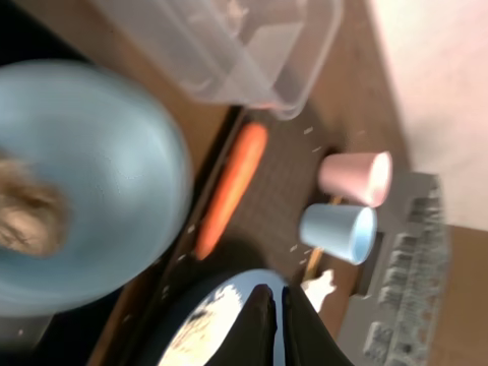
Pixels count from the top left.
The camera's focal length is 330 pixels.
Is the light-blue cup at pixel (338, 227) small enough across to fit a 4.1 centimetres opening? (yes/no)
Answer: No.
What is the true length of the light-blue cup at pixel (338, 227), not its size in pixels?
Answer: 103 millimetres.
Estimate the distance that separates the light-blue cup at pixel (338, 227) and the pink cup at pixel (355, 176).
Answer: 74 millimetres.
